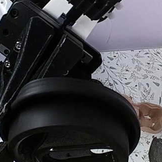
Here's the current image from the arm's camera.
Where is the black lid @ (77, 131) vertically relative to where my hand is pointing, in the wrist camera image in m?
0.030 metres up.
